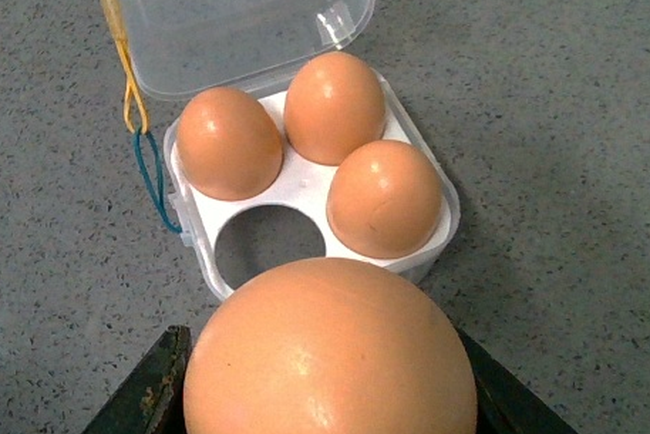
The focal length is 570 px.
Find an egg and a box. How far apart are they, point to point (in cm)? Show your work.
Egg: at (327, 403), depth ≈ 6.8 cm
Box: at (212, 275), depth ≈ 19.9 cm
Offset across the image ≈ 2.4 cm
Depth offset = 19.9 - 6.8 = 13.1 cm
Straight-line distance = √(offset across the image² + depth offset²) = √(2.4² + 13.1²) = 13.3 cm
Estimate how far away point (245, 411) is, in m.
0.071
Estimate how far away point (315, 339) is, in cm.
7.2
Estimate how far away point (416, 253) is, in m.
0.199
